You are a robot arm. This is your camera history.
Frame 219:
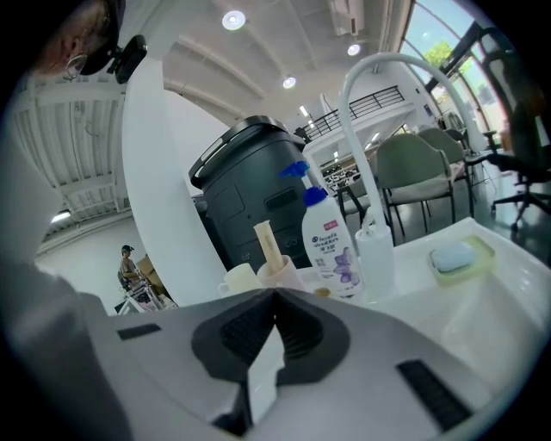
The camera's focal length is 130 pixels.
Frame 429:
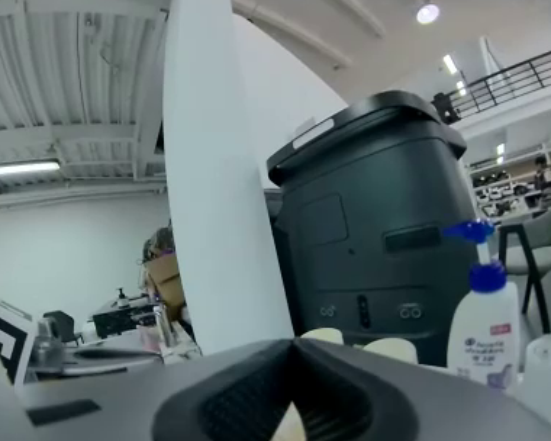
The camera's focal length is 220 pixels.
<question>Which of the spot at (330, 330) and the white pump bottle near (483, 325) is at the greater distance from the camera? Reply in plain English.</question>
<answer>The spot at (330, 330), I'd say.</answer>
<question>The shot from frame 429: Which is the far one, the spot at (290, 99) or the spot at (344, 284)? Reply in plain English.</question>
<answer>the spot at (290, 99)</answer>
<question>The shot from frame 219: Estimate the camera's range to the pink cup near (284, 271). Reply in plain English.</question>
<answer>Roughly 24.4 cm from the viewpoint.</answer>
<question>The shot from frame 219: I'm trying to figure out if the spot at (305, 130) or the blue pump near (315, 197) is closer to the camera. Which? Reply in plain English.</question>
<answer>The blue pump near (315, 197).</answer>
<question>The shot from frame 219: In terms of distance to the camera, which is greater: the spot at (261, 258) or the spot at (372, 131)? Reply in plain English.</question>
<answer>That would be the spot at (372, 131).</answer>
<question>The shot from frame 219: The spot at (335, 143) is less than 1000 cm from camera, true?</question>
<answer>yes</answer>
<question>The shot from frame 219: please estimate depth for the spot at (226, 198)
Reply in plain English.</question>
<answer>Estimated at 53.2 cm.</answer>
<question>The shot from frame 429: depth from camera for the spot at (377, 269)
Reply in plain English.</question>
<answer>Close to 46.1 cm.</answer>
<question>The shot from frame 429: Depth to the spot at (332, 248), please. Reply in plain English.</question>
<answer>About 55.2 cm.</answer>
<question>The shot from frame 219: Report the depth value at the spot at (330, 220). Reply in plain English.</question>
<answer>Roughly 18.1 cm.</answer>
